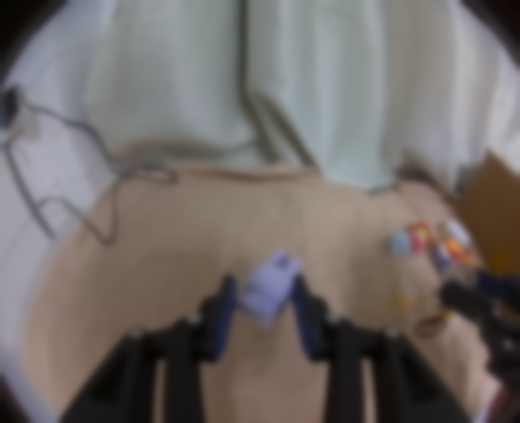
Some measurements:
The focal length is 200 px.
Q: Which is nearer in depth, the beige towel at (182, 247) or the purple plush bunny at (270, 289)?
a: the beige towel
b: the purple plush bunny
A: b
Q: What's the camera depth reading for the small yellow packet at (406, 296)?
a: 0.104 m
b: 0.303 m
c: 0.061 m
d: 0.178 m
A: d
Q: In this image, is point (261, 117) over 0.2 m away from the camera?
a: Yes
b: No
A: a
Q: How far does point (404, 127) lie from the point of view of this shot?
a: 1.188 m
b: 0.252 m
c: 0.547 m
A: b
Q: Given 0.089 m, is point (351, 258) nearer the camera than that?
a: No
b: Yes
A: a
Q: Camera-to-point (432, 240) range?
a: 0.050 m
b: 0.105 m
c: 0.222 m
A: c
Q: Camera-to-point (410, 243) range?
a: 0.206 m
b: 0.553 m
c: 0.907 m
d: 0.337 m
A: a
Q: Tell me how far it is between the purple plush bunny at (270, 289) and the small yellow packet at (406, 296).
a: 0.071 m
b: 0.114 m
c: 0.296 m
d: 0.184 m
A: d
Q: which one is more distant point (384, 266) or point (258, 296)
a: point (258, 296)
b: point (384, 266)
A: b
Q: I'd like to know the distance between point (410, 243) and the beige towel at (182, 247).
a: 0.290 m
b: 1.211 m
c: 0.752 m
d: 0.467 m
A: a
